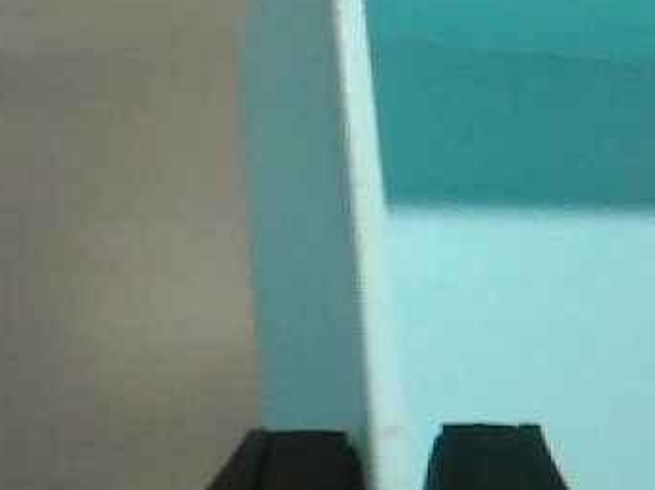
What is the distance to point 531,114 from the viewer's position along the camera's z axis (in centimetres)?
25.0

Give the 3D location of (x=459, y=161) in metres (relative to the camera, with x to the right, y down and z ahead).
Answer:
(0.034, -0.022, 0.243)

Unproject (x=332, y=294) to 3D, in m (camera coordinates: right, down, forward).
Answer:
(0.001, 0.007, 0.131)

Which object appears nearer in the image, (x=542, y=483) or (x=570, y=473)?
(x=542, y=483)

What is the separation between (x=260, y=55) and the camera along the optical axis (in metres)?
0.223

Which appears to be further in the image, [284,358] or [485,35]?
[485,35]

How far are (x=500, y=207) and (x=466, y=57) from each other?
0.155 ft

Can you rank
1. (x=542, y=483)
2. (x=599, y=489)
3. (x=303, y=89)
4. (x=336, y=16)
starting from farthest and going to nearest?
(x=599, y=489) > (x=303, y=89) > (x=336, y=16) > (x=542, y=483)

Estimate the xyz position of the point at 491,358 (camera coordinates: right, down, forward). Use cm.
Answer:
(3.9, 2.7, 22.4)

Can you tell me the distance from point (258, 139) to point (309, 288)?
0.080m

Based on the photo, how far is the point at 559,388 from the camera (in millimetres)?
222

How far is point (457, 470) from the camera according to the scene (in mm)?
99

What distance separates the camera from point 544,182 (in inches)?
9.49

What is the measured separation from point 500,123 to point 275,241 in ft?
0.273

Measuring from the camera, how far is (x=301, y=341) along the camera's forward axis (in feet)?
0.528

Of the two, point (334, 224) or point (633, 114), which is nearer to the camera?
point (334, 224)

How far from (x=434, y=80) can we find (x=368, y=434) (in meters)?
0.163

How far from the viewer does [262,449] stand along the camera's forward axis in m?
0.109

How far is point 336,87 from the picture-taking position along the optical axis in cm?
12.4

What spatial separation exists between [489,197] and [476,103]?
2.9cm

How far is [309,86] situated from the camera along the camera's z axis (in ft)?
0.488

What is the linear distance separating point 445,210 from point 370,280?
0.426 feet

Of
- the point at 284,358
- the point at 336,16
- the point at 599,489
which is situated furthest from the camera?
the point at 599,489
